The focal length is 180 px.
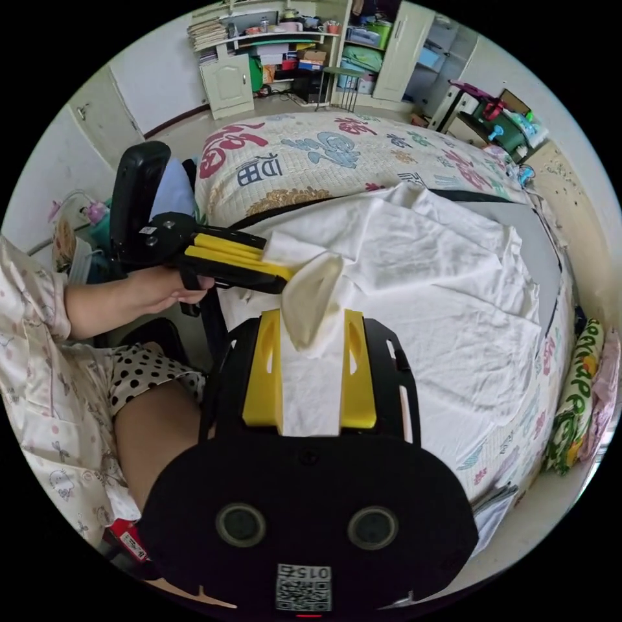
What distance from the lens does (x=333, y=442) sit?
0.048 metres

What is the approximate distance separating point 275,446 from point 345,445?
0.069ft

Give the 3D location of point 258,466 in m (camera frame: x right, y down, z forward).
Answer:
(-0.015, 0.042, 0.042)

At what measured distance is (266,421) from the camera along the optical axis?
6.1 cm

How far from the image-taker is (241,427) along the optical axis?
5.8 centimetres

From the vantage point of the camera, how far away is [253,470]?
41 mm

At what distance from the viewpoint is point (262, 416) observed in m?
0.063

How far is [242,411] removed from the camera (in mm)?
63

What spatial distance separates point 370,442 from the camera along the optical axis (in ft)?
0.157

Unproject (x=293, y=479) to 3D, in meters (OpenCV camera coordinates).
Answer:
(-0.005, 0.044, 0.039)

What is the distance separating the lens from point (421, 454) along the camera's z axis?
0.043m

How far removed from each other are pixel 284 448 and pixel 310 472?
1.1 centimetres

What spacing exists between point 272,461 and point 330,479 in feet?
0.057

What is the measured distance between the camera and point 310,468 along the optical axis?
1.66 inches

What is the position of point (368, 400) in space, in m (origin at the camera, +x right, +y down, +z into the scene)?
(0.023, 0.032, 0.067)

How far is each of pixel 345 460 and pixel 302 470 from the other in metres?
0.012
